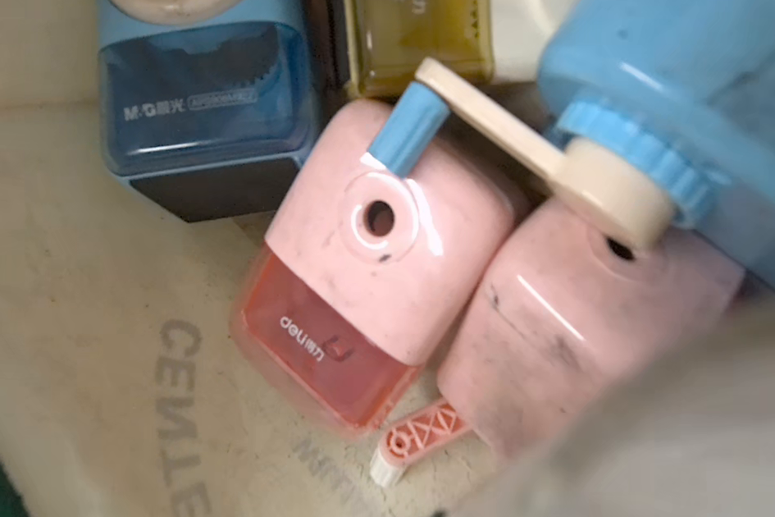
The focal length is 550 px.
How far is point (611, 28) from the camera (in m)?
0.10
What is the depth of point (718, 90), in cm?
8.6
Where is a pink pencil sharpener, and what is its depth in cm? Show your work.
Location: (377, 252)
Edges: (275, 215), (452, 323)
Span in pixels = √((452 − 275)² + (323 − 215)²) = 207 px
Actual span ≈ 4.6 cm
Distance from the camera = focal length × actual span ÷ span in pixels = 550 × 4.6 ÷ 207 = 12.2 cm
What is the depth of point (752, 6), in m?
0.09
